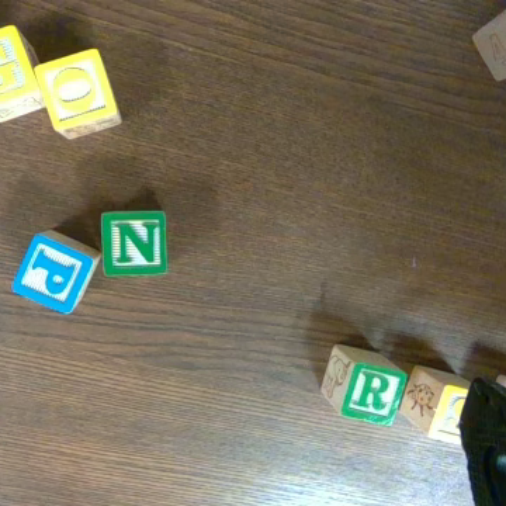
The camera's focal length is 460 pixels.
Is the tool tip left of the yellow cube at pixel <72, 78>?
No
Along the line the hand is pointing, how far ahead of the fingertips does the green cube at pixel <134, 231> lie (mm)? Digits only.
128
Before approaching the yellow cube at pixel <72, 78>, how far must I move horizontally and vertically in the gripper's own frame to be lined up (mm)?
left by 61 / up by 53
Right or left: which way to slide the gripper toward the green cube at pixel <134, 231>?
left
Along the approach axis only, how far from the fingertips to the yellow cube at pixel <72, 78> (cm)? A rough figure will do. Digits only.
15
